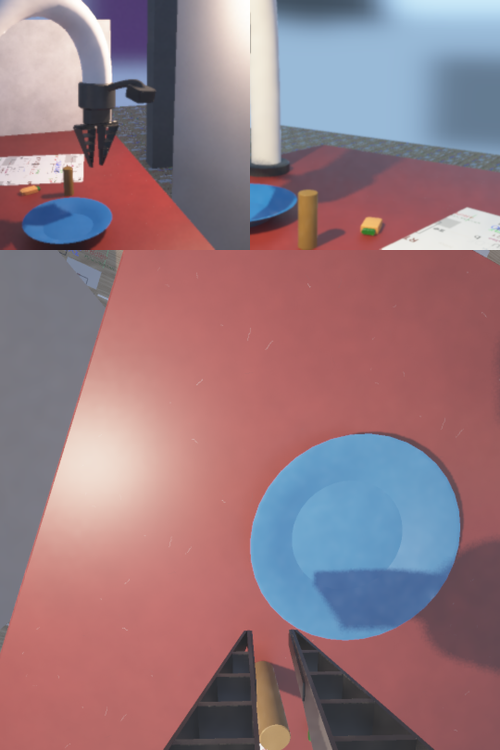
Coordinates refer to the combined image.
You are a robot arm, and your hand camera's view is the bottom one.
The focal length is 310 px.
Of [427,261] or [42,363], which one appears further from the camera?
[42,363]

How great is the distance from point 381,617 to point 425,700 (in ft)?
0.404

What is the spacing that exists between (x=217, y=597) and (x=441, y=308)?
29.2 cm

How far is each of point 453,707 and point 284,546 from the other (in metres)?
0.250

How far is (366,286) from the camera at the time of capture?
235mm

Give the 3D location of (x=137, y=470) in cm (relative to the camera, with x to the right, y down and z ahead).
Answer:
(-9.0, -2.3, 24.1)

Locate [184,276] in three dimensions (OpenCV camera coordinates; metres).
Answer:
(-0.048, -0.160, 0.220)

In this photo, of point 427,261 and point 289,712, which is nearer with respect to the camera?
point 427,261

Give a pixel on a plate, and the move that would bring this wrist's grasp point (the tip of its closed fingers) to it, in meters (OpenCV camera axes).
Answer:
(355, 536), offset (0.078, -0.043, 0.100)

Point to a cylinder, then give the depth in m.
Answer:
(270, 709), 0.233 m

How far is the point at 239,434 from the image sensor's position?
0.245 m

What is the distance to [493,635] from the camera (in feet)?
1.008

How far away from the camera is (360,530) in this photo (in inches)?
10.52

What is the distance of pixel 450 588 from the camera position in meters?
0.292

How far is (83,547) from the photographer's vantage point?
0.812 ft

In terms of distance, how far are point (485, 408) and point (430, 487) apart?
0.271 ft

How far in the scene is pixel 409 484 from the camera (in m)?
0.256

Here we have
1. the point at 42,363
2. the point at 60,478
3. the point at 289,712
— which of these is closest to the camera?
the point at 60,478

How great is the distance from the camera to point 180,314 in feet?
0.734
